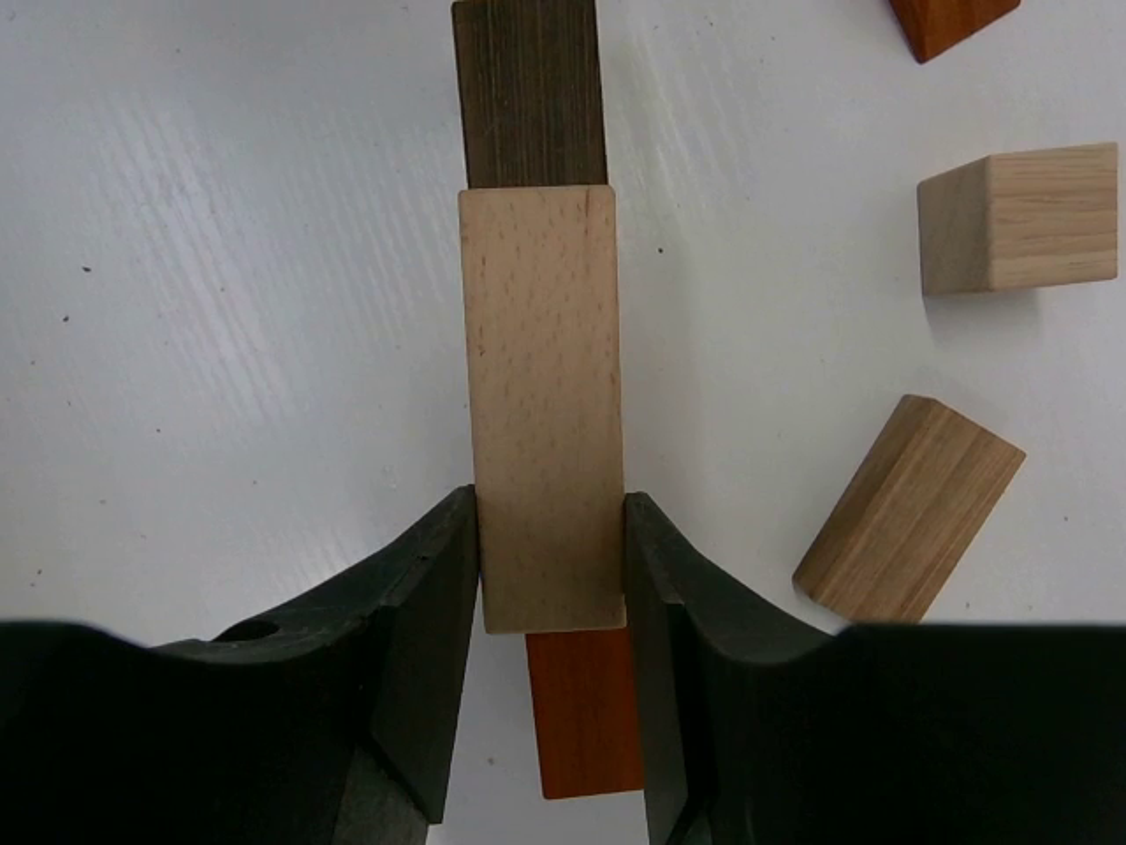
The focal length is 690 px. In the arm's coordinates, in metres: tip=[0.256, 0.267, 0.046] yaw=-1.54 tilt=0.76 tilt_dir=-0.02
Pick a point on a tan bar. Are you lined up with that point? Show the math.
Tan bar: at (541, 352)
Where the gripper would land if lowered straight down: (551, 506)
Gap right in the image ~ -0.002 m
Gap up in the image ~ 0.033 m
Image right, in the arm's axes = (cos(yaw), sin(yaw)) = (cos(-1.54), sin(-1.54)) = (0.031, -1.000)
Image up, in the arm's axes = (-sin(yaw), cos(yaw)) = (1.000, 0.031)
Move = gap right * image right + gap up * image up = -0.002 * (0.031, -1.000) + 0.033 * (1.000, 0.031) = (0.033, 0.003) m
Target = tip + move = (0.256, 0.267) + (0.033, 0.003) = (0.289, 0.270) m
Distance to move = sqrt(0.033**2 + 0.003**2) = 0.033 m
Lined up (within 0.02 m)? 0.033 >= 0.02, so no
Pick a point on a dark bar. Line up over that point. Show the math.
Dark bar: at (530, 90)
Where the gripper would land if lowered straight down: (551, 506)
Gap right in the image ~ -0.004 m
Gap up in the image ~ 0.086 m
Image right, in the arm's axes = (cos(yaw), sin(yaw)) = (cos(-1.54), sin(-1.54)) = (0.031, -1.000)
Image up, in the arm's axes = (-sin(yaw), cos(yaw)) = (1.000, 0.031)
Move = gap right * image right + gap up * image up = -0.004 * (0.031, -1.000) + 0.086 * (1.000, 0.031) = (0.086, 0.007) m
Target = tip + move = (0.256, 0.267) + (0.086, 0.007) = (0.342, 0.274) m
Distance to move = sqrt(0.086**2 + 0.007**2) = 0.086 m
Lined up before the move (within 0.02 m)? 0.086 >= 0.02, so no
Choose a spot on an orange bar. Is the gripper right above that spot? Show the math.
Orange bar: at (584, 713)
Where the gripper would land if lowered straight down: (551, 506)
Gap right in the image ~ 0.007 m
Gap up in the image ~ -0.050 m
Image right, in the arm's axes = (cos(yaw), sin(yaw)) = (cos(-1.54), sin(-1.54)) = (0.031, -1.000)
Image up, in the arm's axes = (-sin(yaw), cos(yaw)) = (1.000, 0.031)
Move = gap right * image right + gap up * image up = 0.007 * (0.031, -1.000) + (-0.050) * (1.000, 0.031) = (-0.050, -0.009) m
Target = tip + move = (0.256, 0.267) + (-0.050, -0.009) = (0.206, 0.258) m
Distance to move = sqrt((-0.050)**2 + (-0.009)**2) = 0.051 m
Lined up (within 0.02 m)? 0.051 >= 0.02, so no
